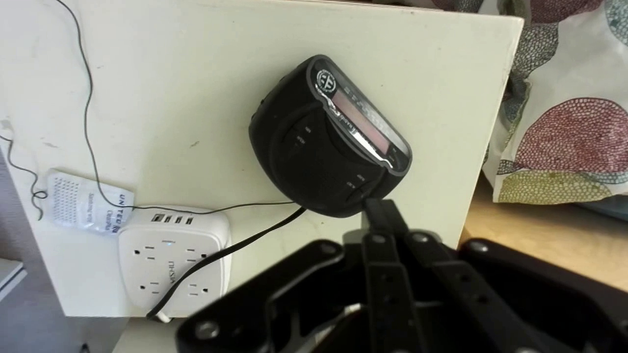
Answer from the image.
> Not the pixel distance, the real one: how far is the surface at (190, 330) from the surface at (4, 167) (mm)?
1319 millimetres
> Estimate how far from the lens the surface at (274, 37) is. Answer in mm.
296 millimetres
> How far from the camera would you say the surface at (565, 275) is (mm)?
104 millimetres
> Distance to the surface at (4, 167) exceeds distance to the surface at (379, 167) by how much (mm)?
756 millimetres
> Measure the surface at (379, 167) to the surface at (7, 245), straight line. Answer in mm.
1402 millimetres
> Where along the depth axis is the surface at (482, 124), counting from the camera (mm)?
341 millimetres
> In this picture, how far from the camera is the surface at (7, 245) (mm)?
1184 millimetres
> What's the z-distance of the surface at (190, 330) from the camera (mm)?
85 millimetres
